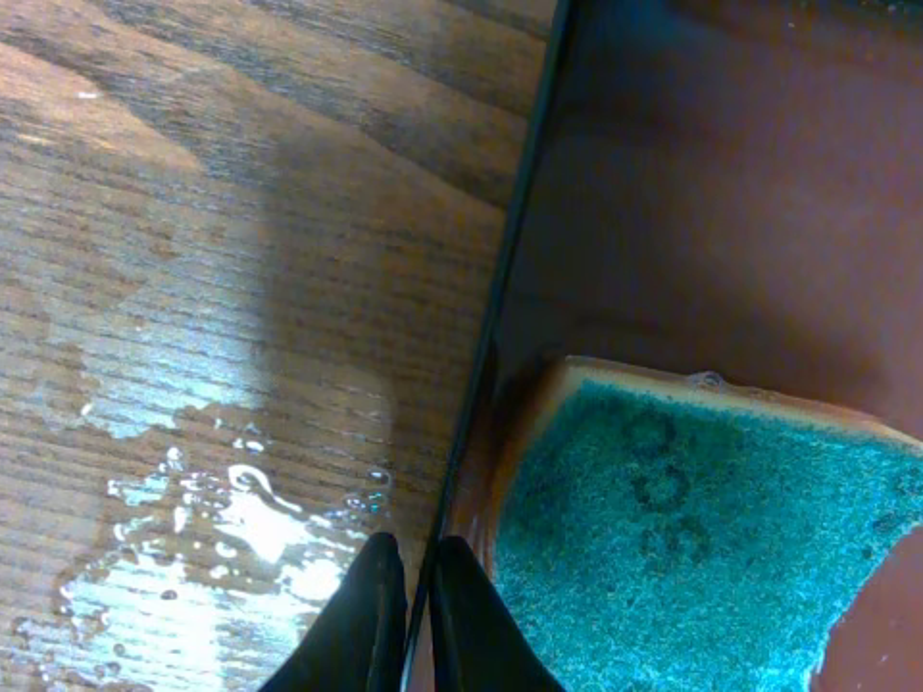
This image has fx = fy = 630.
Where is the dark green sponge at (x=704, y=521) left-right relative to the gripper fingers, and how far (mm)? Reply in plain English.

Lining my fingers up with the dark green sponge at (x=704, y=521) takes a sideways move of 45 mm to the right.

